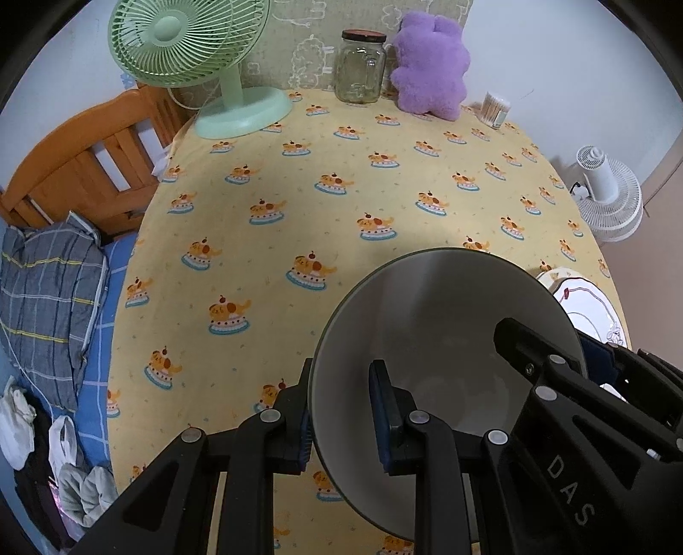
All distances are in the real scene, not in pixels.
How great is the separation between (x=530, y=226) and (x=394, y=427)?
13.77 inches

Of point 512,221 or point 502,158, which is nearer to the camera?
point 512,221

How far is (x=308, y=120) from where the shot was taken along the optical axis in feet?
1.097

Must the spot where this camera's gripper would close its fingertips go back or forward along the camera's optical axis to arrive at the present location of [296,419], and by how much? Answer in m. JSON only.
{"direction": "back", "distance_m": 0.052}

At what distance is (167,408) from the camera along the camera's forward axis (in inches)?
6.82

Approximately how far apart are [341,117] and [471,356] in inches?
15.31

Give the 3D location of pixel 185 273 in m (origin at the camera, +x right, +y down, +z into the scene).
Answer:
(-0.156, -0.025, 0.223)

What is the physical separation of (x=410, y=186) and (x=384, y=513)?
31.0cm

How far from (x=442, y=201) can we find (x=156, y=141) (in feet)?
2.001

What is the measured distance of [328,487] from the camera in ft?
0.538

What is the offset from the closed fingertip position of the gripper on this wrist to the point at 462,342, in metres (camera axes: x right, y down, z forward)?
(0.065, -0.011, 0.002)

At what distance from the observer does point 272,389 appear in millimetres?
192

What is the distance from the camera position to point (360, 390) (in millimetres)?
115

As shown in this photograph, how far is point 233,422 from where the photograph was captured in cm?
17.8

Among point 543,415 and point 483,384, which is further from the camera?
point 483,384

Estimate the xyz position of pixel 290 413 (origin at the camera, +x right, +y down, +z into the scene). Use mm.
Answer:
(-18, 39, 80)

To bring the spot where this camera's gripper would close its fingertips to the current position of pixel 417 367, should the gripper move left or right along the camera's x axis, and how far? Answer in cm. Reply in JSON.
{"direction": "right", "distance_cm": 4.0}

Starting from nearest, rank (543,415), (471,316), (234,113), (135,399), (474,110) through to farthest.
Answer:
(543,415) → (471,316) → (135,399) → (234,113) → (474,110)

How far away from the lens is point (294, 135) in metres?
0.316

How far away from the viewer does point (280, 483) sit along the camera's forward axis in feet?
0.531

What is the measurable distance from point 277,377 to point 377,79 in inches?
18.25

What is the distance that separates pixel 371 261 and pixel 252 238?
118 millimetres

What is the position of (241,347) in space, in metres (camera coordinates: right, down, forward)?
(-0.085, 0.041, 0.202)

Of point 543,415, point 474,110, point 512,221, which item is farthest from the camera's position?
point 474,110

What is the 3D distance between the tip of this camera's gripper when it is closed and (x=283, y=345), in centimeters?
9.0

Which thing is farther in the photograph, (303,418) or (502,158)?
(502,158)

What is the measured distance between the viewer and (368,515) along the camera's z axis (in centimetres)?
6.8
